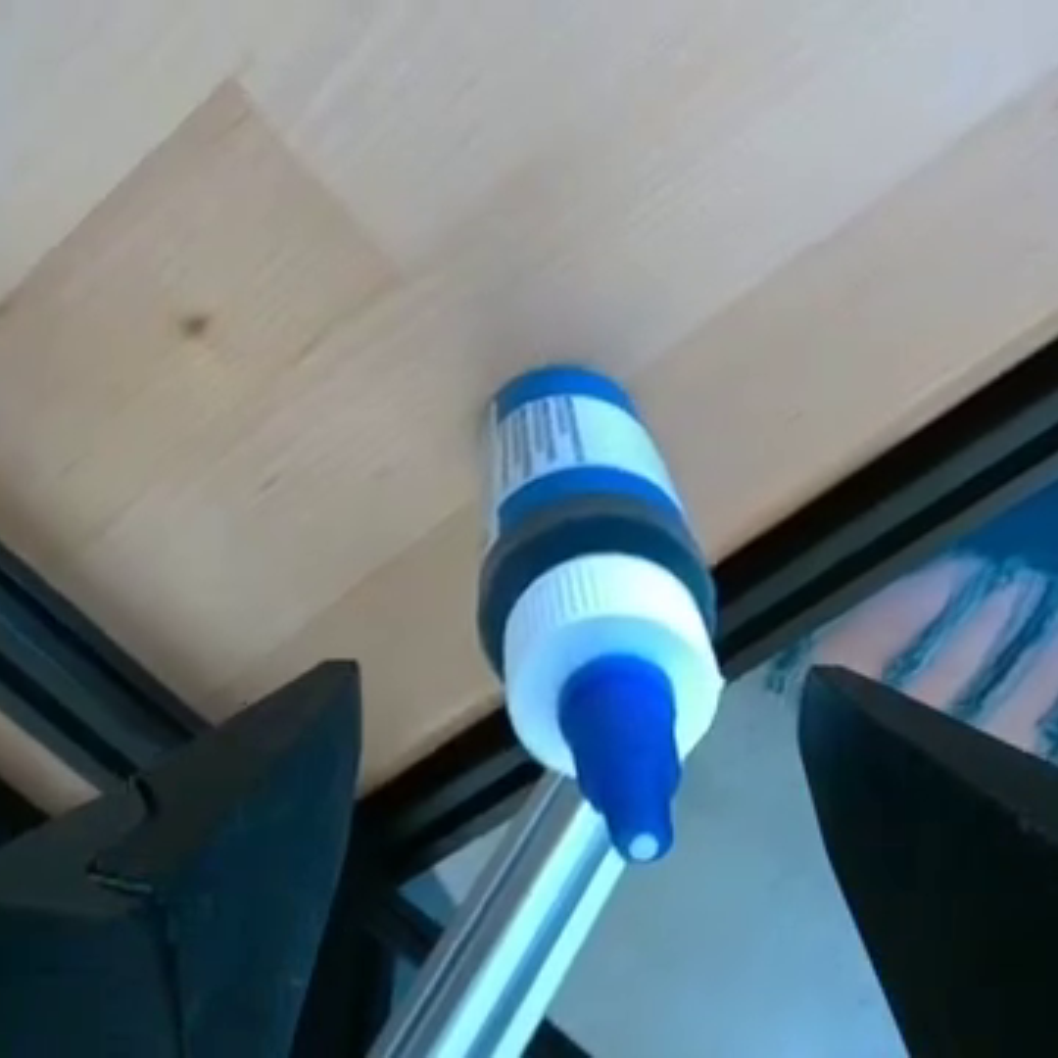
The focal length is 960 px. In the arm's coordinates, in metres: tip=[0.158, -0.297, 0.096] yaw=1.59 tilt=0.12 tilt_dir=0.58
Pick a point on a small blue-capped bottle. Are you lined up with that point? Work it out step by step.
Small blue-capped bottle: pixel (595, 615)
Where the gripper would land: (571, 675)
Error right in the picture ~ 0.003 m
Error up in the picture ~ 0.006 m
Picture right, in the arm's axes = (cos(yaw), sin(yaw)) = (cos(1.59), sin(1.59)) = (-0.019, 1.000)
Picture up, in the arm's axes = (-sin(yaw), cos(yaw)) = (-1.000, -0.019)
Move = error right * picture right + error up * picture up = 0.003 * (-0.019, 1.000) + 0.006 * (-1.000, -0.019) = (-0.006, 0.003) m
Goal = tip + move = (0.158, -0.297) + (-0.006, 0.003) = (0.152, -0.294) m
Distance to move = sqrt((-0.006)**2 + 0.003**2) = 0.007 m
Lined up (within 0.02 m)? 0.007 < 0.02, so yes
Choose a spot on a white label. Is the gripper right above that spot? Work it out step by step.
White label: pixel (556, 436)
Where the gripper would land: (571, 675)
Error right in the picture ~ 0.004 m
Error up in the picture ~ 0.011 m
Picture right, in the arm's axes = (cos(yaw), sin(yaw)) = (cos(1.59), sin(1.59)) = (-0.019, 1.000)
Picture up, in the arm's axes = (-sin(yaw), cos(yaw)) = (-1.000, -0.019)
Move = error right * picture right + error up * picture up = 0.004 * (-0.019, 1.000) + 0.011 * (-1.000, -0.019) = (-0.011, 0.004) m
Goal = tip + move = (0.158, -0.297) + (-0.011, 0.004) = (0.147, -0.293) m
Distance to move = sqrt((-0.011)**2 + 0.004**2) = 0.012 m
Lined up (within 0.02 m)? 0.012 < 0.02, so yes
